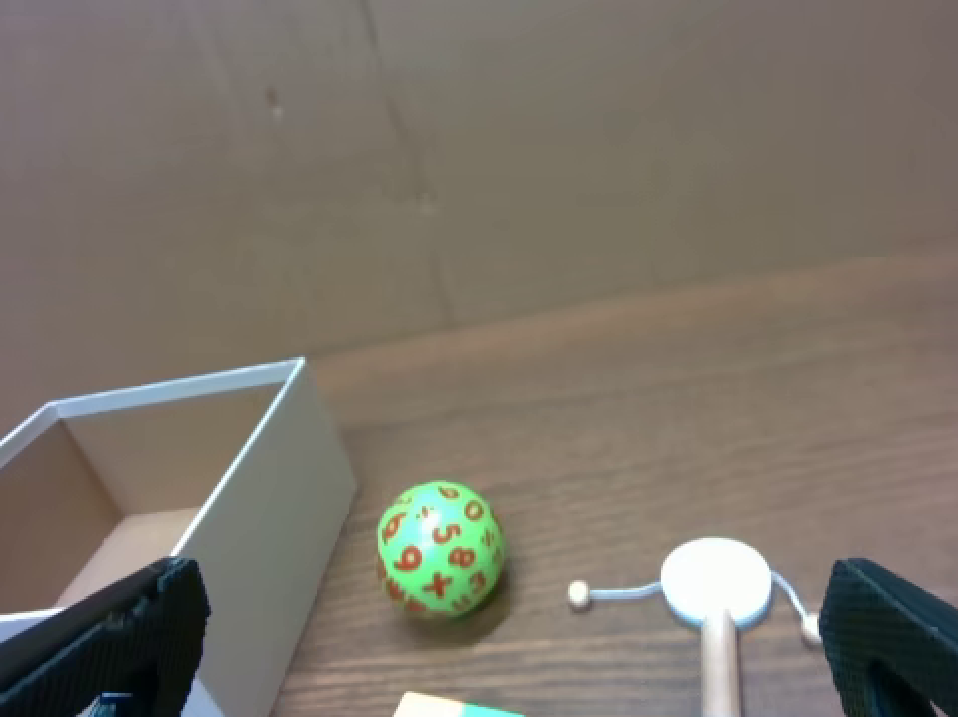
* **the little rattle drum seen at (717, 581) lateral displacement relative to the gripper (centimetres; positive means left):** -9.9
* **forward distance from the gripper tips along the gripper's pointing direction to the little rattle drum seen at (717, 581) (centimetres):** 16.3
* **required lateral move for the green numbered ball seen at (440, 543):** left
